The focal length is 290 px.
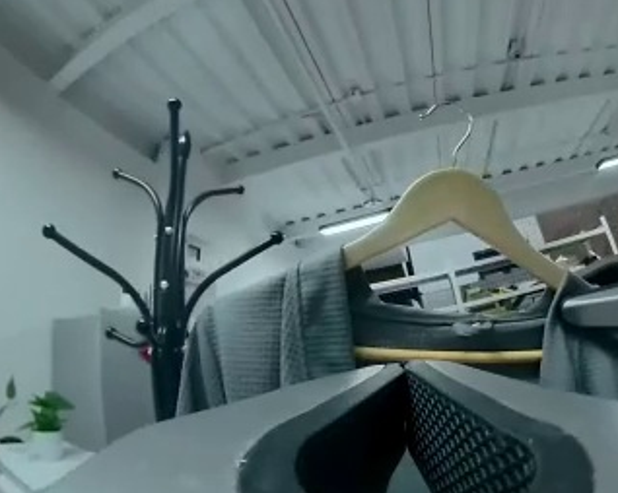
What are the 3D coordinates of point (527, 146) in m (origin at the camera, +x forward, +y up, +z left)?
(2.355, 1.027, -2.214)

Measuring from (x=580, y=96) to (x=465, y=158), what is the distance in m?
1.272

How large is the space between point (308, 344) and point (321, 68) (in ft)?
6.087

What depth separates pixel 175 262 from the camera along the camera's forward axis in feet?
1.592

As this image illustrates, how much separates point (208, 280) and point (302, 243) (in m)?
3.720

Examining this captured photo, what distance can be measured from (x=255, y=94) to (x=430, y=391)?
2.094 meters

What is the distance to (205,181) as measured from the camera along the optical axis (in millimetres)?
2415

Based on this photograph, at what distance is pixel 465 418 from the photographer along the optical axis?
7.1 cm

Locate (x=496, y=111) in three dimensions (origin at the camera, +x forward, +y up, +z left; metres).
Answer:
(1.698, 0.990, -1.326)

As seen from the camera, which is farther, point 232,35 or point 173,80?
point 173,80

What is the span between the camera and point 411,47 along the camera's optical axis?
1.459m

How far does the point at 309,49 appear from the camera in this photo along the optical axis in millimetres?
1520

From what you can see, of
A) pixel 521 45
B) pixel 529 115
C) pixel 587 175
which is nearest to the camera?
pixel 521 45

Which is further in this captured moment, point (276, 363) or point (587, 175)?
point (587, 175)

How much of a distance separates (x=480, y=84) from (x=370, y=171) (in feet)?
4.458

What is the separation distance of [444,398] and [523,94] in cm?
247.2

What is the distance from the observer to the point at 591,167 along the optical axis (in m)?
2.392

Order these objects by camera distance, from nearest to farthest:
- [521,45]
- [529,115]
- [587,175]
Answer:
[521,45] → [529,115] → [587,175]

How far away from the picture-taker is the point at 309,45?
1495mm

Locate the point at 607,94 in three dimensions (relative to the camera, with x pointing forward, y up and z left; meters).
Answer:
(1.328, 1.183, -2.252)

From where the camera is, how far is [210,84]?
1762 millimetres

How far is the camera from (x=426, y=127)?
1.912 m

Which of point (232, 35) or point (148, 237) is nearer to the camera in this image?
point (232, 35)
